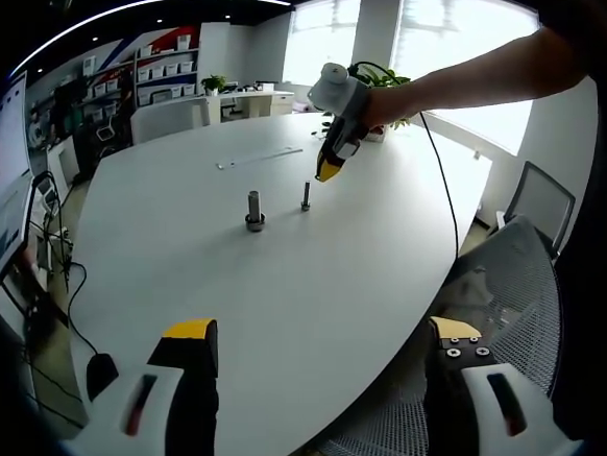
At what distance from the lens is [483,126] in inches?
64.62

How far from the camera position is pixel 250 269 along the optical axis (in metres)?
0.313

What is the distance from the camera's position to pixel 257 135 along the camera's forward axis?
2.857 feet

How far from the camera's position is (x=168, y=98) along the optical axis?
3.142 m

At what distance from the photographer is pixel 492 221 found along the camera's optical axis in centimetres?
184.3

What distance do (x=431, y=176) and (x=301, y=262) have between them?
63.4 cm

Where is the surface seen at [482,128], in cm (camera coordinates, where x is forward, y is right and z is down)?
(166.3, 195.5, -110.2)

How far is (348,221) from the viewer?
426 millimetres

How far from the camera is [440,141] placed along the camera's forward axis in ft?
4.494

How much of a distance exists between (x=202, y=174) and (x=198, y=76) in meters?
4.615

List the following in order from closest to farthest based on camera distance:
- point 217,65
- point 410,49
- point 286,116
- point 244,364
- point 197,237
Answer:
1. point 244,364
2. point 197,237
3. point 286,116
4. point 410,49
5. point 217,65

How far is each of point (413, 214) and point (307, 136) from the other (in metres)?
0.619

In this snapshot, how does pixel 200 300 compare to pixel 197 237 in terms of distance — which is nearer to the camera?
pixel 200 300

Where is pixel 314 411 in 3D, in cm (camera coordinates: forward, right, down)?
(16.8, 0.8, 18.6)

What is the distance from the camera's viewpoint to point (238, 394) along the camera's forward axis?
0.175 meters

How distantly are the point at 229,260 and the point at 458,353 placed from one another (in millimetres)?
313

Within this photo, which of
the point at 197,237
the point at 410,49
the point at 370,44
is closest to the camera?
the point at 197,237

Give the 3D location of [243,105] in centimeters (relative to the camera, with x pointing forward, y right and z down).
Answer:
(304.1, -97.1, -192.4)

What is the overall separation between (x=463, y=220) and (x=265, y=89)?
3793 mm

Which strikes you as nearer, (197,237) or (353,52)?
(197,237)

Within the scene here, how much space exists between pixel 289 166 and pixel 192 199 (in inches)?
11.34

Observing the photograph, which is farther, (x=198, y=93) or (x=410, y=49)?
(x=198, y=93)

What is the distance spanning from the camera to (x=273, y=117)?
3.994 ft
